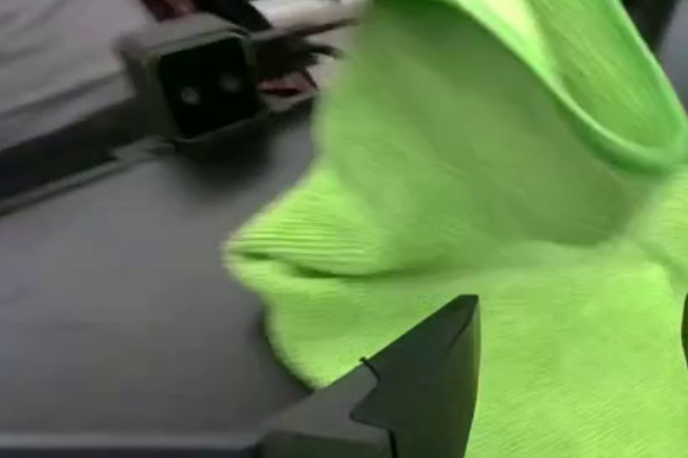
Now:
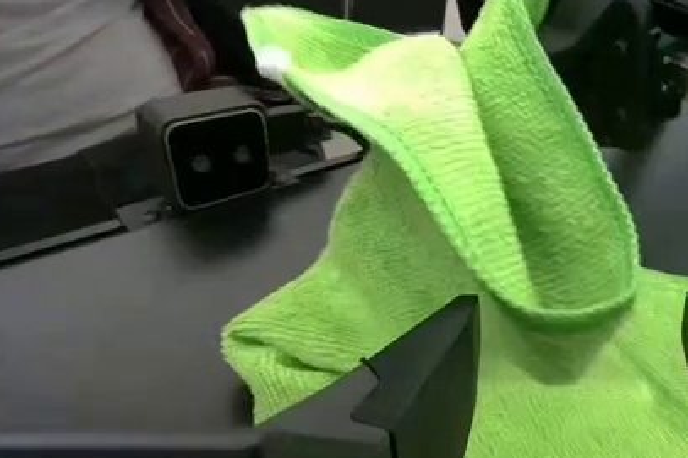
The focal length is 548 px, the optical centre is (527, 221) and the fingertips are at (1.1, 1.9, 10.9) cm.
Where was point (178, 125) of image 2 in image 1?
[164, 55]
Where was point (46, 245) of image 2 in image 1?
[46, 192]
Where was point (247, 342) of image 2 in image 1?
[251, 257]
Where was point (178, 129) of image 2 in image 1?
[164, 58]
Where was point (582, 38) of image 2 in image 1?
out of view
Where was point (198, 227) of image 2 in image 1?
[197, 161]
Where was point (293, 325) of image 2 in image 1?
[297, 236]
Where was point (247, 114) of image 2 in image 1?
[230, 39]
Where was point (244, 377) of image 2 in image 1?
[254, 292]
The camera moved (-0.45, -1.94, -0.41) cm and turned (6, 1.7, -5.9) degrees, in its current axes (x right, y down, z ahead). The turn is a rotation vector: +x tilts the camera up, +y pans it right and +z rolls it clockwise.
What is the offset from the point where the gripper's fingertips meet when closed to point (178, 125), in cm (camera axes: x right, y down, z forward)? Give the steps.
Match in image 1: (164, 55)
Lens distortion: small
Corrected for the turn = (164, 55) rotated by (-6, -1.7, 5.9) degrees = (167, 77)
Parallax in y = 77 − 125 = -48 px
Pixels from centre = 77 − 221 = -144 px
Depth = (focal length × move down − pixels from centre × move ahead) / parallax = (548 × (-1.94) − (-144) × (-0.41)) / (-48) = (-1063.12 − 59.04) / (-48) = -1122.16 / (-48) = 23.4 cm
Right of the camera ≈ -15.1 cm
Down from the camera ≈ -4.1 cm
Offset = (right, down, depth) − fingertips = (-15.1, -4.1, 23.4) − (1.1, 1.9, 10.9) = (-16.2, -6.0, 12.5) cm
Is that point where the fingertips would close? no
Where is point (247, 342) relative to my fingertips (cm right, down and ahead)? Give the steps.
Match in image 1: (251, 257)
Lens distortion: small
Corrected for the turn = (251, 257) rotated by (-6, -1.7, 5.9) degrees = (222, 286)
Parallax in y = 286 − 342 = -56 px
Pixels from centre = 286 − 221 = 65 px
Depth = (focal length × move down − pixels from centre × move ahead) / parallax = (548 × (-1.94) − 65 × (-0.41)) / (-56) = (-1063.12 − (-26.65)) / (-56) = -1036.47 / (-56) = 18.5 cm
Right of the camera = (x − centre x) × depth / focal length = (247 − 527) × 18.5 / 548 = -9.5 cm
Down from the camera = (y − centre y) × depth / focal length = (342 − 221) × 18.5 / 548 = 4.1 cm
Offset = (right, down, depth) − fingertips = (-9.5, 4.1, 18.5) − (1.1, 1.9, 10.9) = (-10.6, 2.2, 7.6) cm
Is that point where the fingertips would close? no
